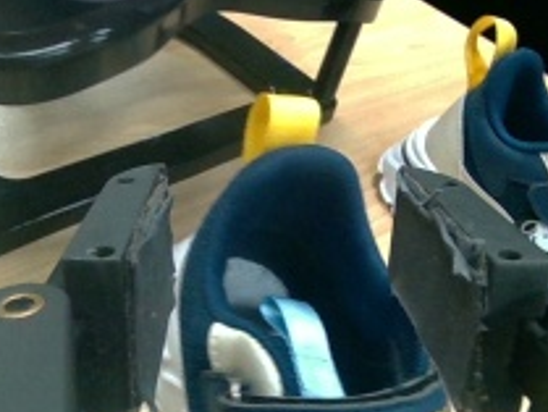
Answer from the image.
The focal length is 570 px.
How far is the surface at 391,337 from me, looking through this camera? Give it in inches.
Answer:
7.0 in.
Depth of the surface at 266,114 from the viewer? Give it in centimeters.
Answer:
19.1 cm.
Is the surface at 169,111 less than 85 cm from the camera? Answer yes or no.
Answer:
Yes.
